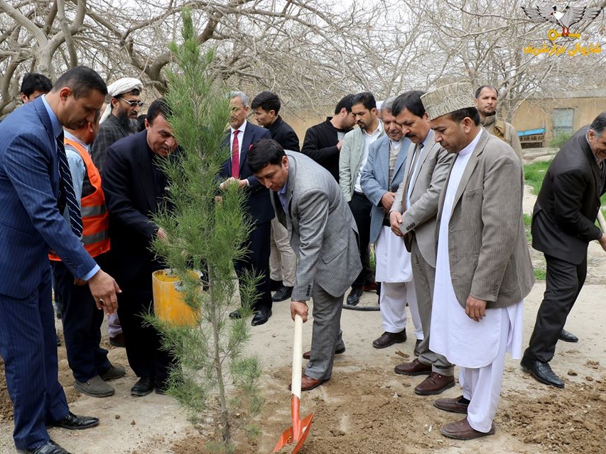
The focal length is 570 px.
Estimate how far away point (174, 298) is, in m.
2.961
